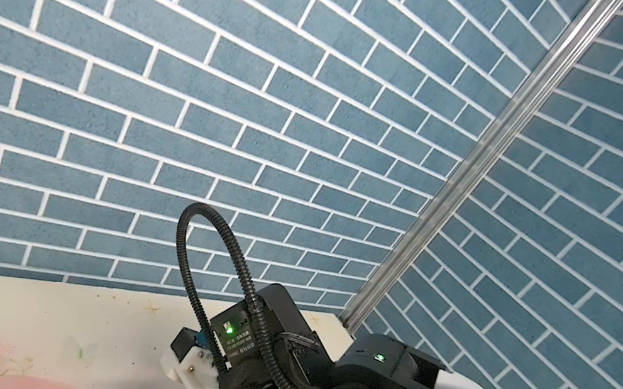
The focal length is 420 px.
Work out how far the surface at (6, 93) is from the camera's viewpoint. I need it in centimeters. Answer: 38.7 centimeters, roughly.
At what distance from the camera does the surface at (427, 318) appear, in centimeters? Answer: Approximately 90.7 centimeters.
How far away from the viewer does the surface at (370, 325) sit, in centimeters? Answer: The surface at (370, 325) sits about 98.4 centimeters away.
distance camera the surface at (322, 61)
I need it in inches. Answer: About 23.6 inches.
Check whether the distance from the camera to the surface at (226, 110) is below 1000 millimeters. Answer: yes
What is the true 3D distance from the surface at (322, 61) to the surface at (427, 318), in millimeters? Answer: Roughly 542 millimeters.
